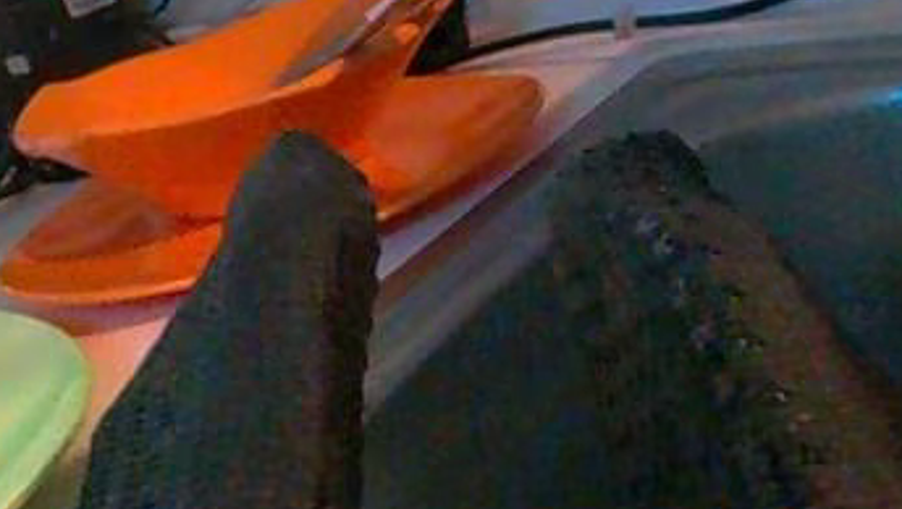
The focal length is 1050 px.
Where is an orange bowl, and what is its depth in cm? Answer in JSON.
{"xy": [161, 95], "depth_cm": 49.9}
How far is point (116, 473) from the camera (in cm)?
6.3
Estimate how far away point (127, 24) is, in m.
0.723
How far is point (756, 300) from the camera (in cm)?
7.0
